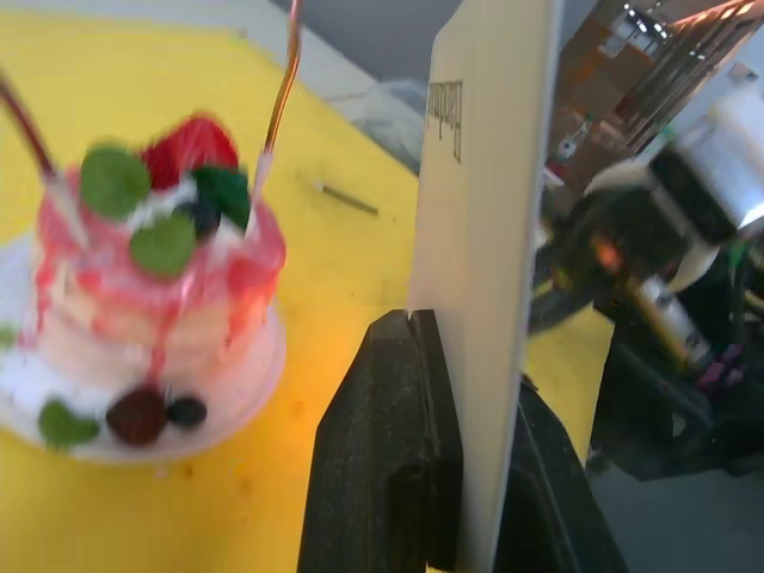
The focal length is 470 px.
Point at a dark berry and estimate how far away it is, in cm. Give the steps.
Pixel: (186, 412)
Opposite edges: (175, 401), (198, 424)
Apparent size = sqrt((198 - 175)^2 + (424 - 401)^2) = 33 px
Real size ≈ 1.2 cm
Distance from the camera = focal length * real size / apparent size = 470 * 1.2 / 33 = 17.1 cm
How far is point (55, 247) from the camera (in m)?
0.140
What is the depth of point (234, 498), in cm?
17.3
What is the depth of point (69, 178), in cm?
14.5
